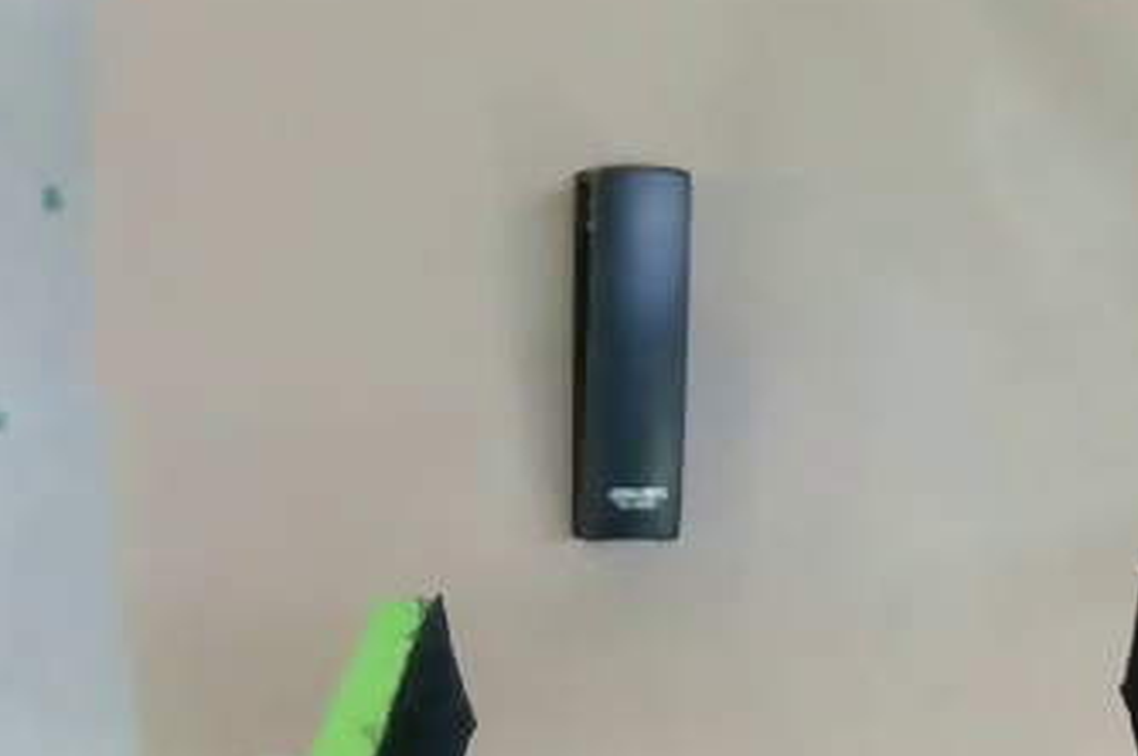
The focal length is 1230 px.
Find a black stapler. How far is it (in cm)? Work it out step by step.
Location: (632, 400)
Endpoints: (632, 165), (632, 539)
Size in the image = 539 - 165 = 374 px
Real size ≈ 11.0 cm
Distance from the camera = focal length · real size / size in the image = 1230 · 11.0 / 374 = 36.2 cm
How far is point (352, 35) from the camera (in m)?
0.395
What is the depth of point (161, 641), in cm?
35.5
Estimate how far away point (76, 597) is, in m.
1.091
